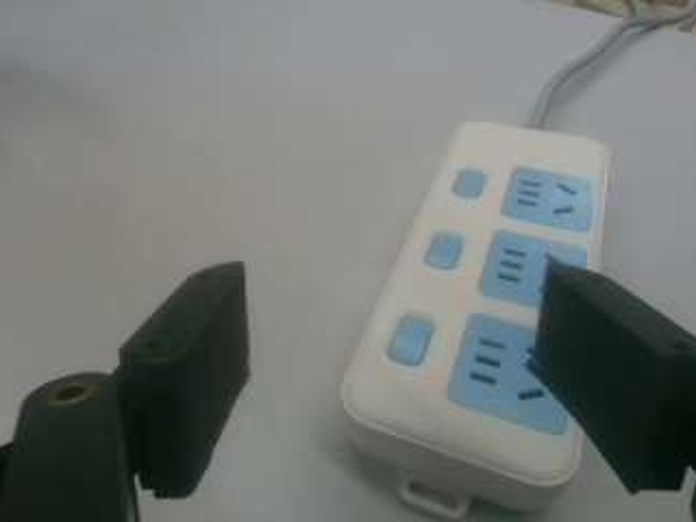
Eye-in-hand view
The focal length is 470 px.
(1) What's the distance from my viewpoint to the point at x=542, y=218?
a) 7 inches
b) 18 inches
c) 11 inches
Solution: a
(2) Where along the depth axis is the point at x=660, y=151, counting from the camera?
a) 6 inches
b) 10 inches
Solution: b
(3) how far away is the point at x=264, y=212 from the point at x=636, y=155
a) 26 inches
b) 14 inches
c) 8 inches
d) 5 inches
Solution: c
(4) Could you estimate how far the point at x=264, y=212 is from the camera?
a) 26 inches
b) 16 inches
c) 10 inches
Solution: c
